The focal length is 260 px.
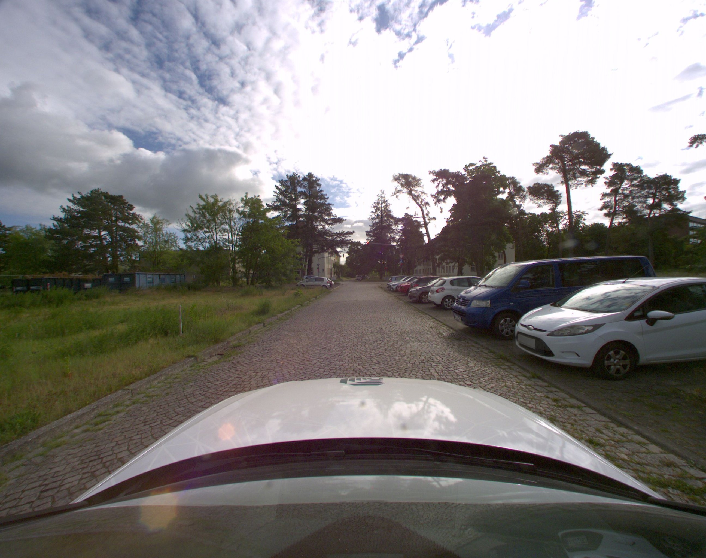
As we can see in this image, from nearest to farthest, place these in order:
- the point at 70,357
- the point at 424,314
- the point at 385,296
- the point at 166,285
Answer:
the point at 70,357, the point at 424,314, the point at 385,296, the point at 166,285

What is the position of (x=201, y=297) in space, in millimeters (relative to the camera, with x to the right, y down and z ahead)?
(-11283, 1417, 19031)

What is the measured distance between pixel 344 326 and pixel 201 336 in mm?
3749

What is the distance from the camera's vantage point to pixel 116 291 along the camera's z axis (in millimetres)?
18215

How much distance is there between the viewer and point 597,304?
4701 mm

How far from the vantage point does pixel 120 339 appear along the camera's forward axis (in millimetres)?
5492

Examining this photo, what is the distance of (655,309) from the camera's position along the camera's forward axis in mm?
3994

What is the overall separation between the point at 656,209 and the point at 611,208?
277 inches

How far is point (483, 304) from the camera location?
6581 millimetres

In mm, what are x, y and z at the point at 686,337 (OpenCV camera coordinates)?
(5033, 903, 4042)

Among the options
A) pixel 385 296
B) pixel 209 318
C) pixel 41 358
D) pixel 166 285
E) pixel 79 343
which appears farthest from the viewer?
pixel 166 285

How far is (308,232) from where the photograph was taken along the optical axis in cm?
5046

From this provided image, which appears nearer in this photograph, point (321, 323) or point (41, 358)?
point (41, 358)

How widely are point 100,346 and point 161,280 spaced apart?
22.9 m

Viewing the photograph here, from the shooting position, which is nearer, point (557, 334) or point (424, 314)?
point (557, 334)

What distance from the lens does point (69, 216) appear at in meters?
46.0

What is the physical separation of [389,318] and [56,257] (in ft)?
201

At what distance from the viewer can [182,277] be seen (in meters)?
27.2

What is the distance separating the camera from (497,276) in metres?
7.10

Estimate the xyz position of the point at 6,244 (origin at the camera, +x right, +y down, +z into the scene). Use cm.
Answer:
(-7569, -696, 5694)

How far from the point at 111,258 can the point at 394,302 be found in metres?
57.8

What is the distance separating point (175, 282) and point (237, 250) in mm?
6881

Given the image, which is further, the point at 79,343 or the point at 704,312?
the point at 79,343
